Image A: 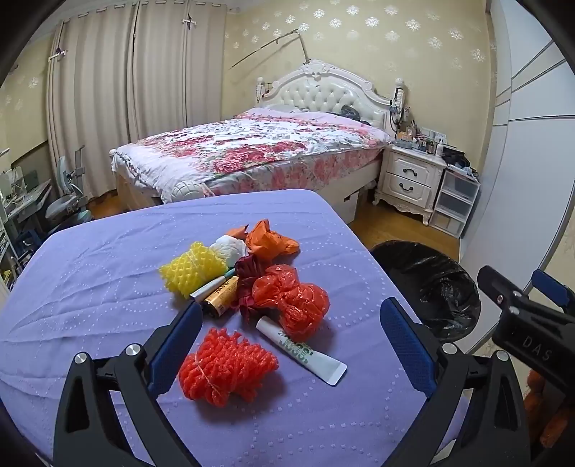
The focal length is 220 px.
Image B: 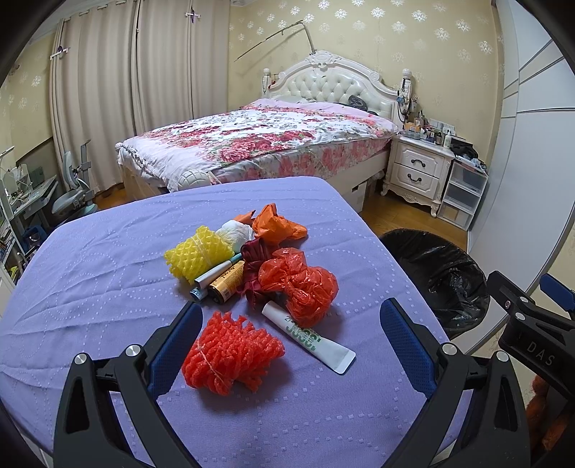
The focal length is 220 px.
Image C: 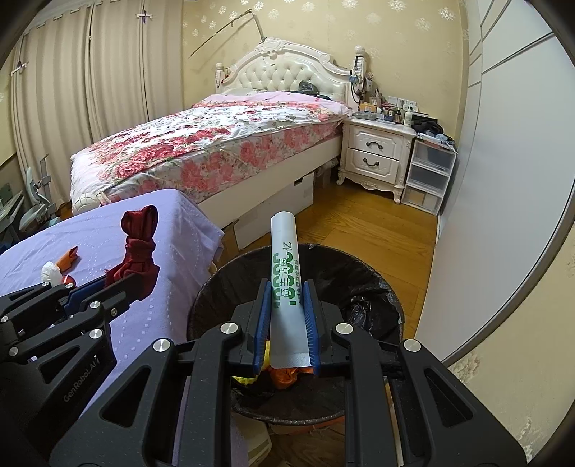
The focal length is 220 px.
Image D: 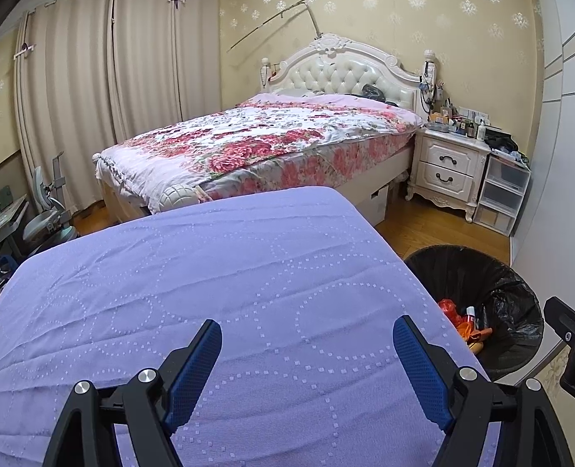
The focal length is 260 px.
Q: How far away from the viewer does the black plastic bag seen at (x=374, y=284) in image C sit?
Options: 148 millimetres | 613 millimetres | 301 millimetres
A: 301 millimetres
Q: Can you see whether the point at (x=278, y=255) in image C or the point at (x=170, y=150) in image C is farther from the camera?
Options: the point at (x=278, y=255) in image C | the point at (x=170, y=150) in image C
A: the point at (x=170, y=150) in image C
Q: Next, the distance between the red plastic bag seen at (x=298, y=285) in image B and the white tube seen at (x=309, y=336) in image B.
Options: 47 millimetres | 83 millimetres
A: 47 millimetres
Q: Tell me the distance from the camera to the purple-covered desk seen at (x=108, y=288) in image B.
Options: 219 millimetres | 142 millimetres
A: 219 millimetres
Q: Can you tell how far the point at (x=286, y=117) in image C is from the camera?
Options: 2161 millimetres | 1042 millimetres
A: 1042 millimetres
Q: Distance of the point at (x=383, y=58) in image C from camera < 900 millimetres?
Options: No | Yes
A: No
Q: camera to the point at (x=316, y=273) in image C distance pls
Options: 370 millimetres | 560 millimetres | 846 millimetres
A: 370 millimetres
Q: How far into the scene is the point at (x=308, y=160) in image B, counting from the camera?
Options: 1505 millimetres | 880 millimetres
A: 880 millimetres
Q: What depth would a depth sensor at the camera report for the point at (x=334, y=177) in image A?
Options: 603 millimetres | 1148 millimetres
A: 1148 millimetres
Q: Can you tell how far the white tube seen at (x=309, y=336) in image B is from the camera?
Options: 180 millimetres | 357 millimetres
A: 180 millimetres
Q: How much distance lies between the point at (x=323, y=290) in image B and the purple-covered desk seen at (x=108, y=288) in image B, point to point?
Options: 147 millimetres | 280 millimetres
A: 280 millimetres
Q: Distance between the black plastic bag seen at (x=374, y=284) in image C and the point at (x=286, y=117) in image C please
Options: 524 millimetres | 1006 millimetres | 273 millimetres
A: 1006 millimetres
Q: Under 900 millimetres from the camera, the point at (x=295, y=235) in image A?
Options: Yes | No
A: Yes
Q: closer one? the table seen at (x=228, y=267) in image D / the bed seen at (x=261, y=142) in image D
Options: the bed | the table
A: the table
